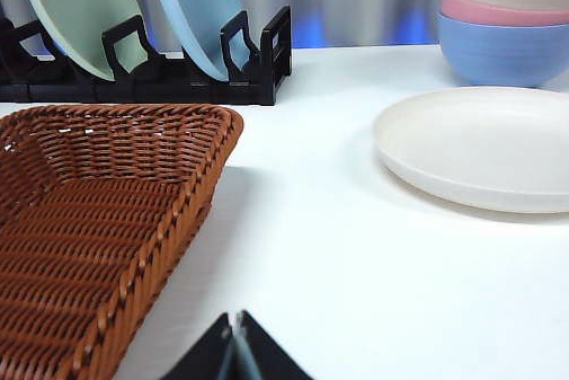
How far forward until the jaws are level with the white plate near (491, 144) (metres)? 0.31 metres more.
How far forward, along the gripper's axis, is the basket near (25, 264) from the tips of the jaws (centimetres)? Still 18 centimetres.
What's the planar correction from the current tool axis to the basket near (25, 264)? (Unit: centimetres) Move 14 centimetres to the left and 7 centimetres down.
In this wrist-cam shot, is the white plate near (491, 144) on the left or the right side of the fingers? Confirmed: right.
